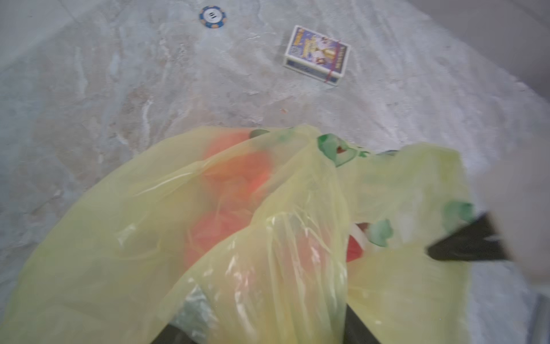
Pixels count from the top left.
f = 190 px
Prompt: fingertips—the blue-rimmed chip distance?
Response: about 34.8 centimetres

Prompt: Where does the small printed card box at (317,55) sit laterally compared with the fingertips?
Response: 7.5 centimetres right

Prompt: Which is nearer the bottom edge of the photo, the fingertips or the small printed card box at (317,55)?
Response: the fingertips

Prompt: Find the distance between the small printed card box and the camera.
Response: about 28.6 centimetres

